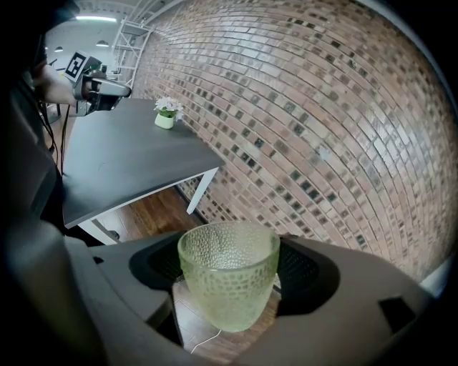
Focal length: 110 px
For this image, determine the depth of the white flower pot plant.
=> 55.4 centimetres
